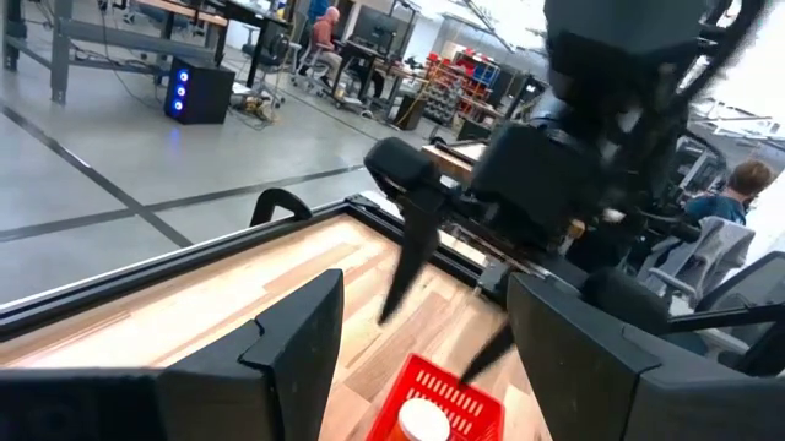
Query: what in-plane offset gets the end effector aligned with the basket located at (448, 392) in the wrist cam view
Report lengths in cm. Use signs: + is right and down.
Result: [4.6, 25.9]
Query: What's the approach distance from the fingertips to the basket located at (448, 392)? Report lengths in cm.
Result: 24.0
